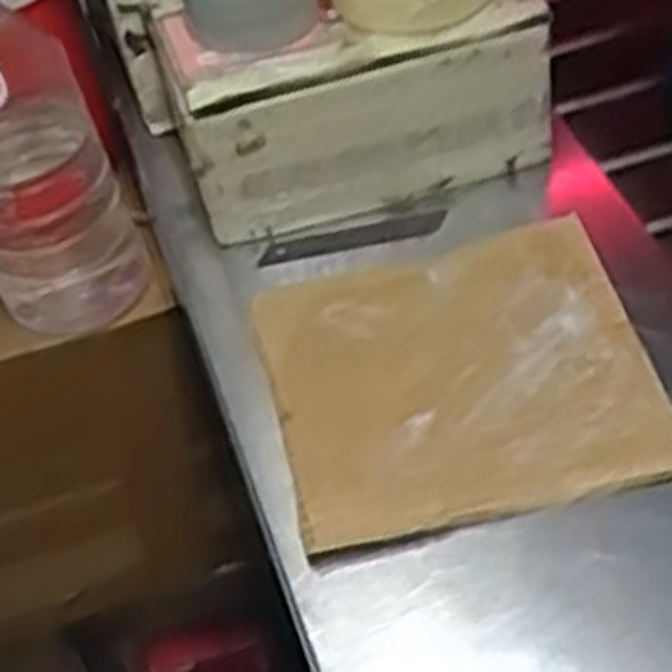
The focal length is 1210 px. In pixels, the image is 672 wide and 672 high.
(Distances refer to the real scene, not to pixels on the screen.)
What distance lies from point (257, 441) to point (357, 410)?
0.156ft

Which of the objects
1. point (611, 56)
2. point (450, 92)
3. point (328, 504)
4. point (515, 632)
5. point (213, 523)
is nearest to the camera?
point (515, 632)

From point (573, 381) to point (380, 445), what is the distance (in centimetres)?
9.5

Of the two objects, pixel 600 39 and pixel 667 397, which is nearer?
pixel 667 397

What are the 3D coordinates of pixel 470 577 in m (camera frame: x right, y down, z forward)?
(0.056, 0.100, 0.495)

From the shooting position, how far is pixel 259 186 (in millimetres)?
652

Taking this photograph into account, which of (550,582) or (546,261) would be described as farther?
(546,261)

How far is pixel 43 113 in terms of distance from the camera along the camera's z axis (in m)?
0.70

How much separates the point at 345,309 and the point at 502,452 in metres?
0.12

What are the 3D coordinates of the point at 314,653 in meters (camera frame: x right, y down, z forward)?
(-0.009, 0.129, 0.486)

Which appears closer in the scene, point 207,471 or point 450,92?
point 450,92

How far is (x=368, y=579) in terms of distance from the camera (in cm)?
50.3

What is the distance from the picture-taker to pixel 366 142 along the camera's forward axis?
25.56 inches

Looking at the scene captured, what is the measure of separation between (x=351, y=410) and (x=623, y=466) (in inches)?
4.98

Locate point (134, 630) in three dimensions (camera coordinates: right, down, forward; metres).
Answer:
(-0.169, 0.247, 1.011)

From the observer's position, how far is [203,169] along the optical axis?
63.3 centimetres

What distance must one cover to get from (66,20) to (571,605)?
20.91 inches

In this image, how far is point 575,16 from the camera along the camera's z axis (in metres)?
0.87

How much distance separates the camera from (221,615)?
1.02m

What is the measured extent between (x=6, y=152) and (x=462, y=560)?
36.8 cm

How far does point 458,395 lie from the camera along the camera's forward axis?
563 millimetres

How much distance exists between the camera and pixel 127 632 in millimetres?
1009

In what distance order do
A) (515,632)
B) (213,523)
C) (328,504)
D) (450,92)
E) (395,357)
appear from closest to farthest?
(515,632), (328,504), (395,357), (450,92), (213,523)
